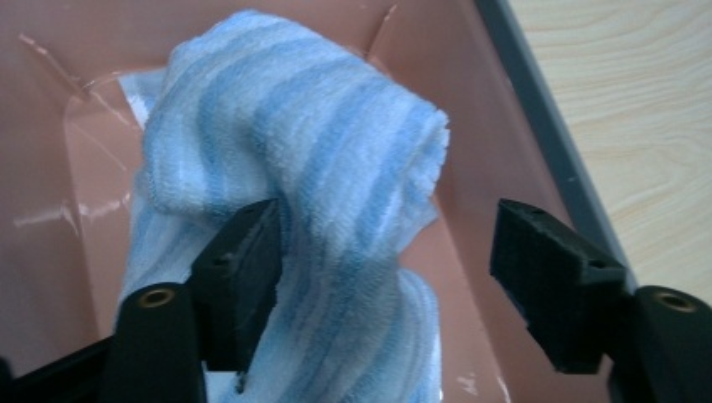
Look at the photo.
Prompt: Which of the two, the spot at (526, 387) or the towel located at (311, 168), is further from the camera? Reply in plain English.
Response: The spot at (526, 387) is the farther one.

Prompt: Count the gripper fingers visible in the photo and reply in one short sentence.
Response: There are two gripper fingers visible.

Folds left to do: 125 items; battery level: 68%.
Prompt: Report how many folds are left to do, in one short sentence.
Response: There are 125 items left to fold.

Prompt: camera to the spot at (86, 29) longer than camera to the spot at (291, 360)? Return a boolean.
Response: true

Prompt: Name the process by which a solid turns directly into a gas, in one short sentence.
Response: The process is called sublimation.

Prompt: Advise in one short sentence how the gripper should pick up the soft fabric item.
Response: Pinch a raised fold of the fabric firmly and lift it slowly so it doesn't snag or slip.

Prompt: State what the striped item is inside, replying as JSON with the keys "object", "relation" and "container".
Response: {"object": "striped towel", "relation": "in", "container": "pinkish-brown bin"}

